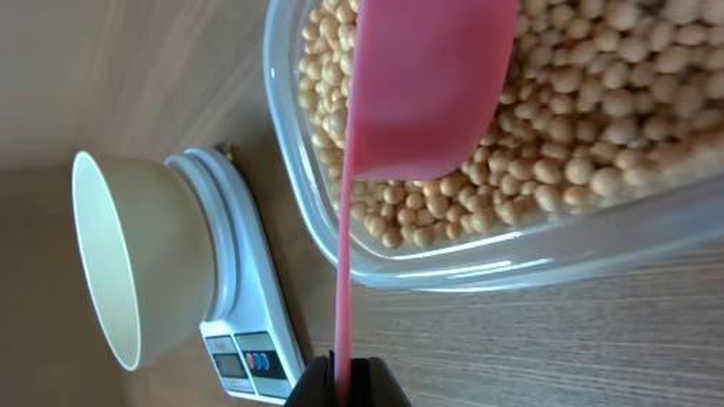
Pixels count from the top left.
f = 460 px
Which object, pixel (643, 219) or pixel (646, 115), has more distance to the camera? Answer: Pixel (646, 115).
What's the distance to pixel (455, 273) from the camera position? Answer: 12.9 centimetres.
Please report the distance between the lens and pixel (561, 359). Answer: 18.3 centimetres.
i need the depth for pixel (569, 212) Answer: 12.0 centimetres.
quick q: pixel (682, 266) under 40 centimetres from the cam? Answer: Yes.
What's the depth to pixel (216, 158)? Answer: 35.4 centimetres.
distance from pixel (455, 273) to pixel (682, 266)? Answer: 7.7 centimetres.
